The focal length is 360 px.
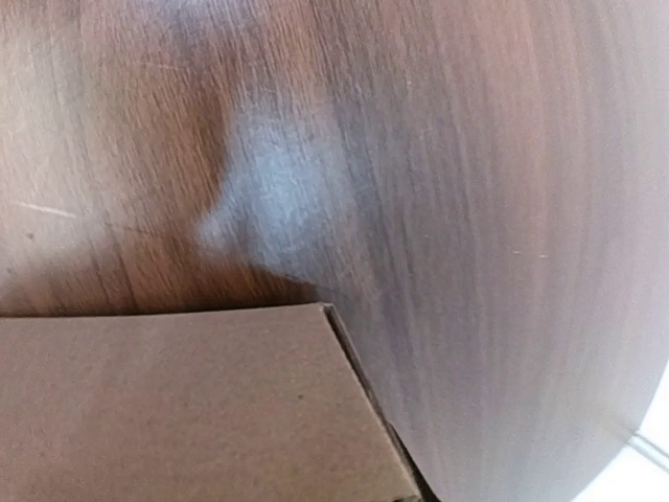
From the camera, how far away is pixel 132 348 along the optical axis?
0.234 feet

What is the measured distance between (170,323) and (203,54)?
6.8 centimetres

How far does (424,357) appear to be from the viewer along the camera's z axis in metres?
0.12

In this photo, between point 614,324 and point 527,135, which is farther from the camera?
point 614,324

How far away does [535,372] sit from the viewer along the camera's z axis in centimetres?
14.4

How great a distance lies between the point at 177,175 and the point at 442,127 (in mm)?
76

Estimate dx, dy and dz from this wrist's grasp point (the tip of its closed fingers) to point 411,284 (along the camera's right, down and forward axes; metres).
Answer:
(0.021, -0.043, 0.017)

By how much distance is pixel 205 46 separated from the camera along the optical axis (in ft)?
0.25

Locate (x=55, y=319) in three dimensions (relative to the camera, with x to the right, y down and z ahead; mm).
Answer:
(-80, 20, 77)

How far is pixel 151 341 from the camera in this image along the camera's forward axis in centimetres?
7.5

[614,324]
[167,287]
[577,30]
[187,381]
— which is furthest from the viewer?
[614,324]

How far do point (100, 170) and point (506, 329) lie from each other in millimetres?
147

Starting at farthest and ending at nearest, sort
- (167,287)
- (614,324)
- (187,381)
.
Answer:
(614,324)
(167,287)
(187,381)

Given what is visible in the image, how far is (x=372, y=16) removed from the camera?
8.5 centimetres

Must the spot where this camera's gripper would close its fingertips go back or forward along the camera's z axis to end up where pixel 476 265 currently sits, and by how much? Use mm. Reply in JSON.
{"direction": "forward", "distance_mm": 23}

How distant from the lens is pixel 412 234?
0.344ft

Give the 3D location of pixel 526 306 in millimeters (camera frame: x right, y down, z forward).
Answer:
(76, 23, 129)

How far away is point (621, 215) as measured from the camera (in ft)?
0.46

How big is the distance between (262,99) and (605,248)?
16.6cm

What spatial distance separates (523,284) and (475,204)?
0.04m

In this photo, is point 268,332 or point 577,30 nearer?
point 268,332

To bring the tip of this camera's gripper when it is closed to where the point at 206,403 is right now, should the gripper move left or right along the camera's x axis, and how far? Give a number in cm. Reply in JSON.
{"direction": "left", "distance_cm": 2.7}

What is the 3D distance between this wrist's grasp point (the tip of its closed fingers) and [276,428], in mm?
45

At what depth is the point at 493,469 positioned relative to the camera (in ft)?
0.51

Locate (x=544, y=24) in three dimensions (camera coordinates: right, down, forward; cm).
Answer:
(7.9, -8.7, 10.3)

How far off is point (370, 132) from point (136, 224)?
67mm

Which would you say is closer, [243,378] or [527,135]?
[243,378]
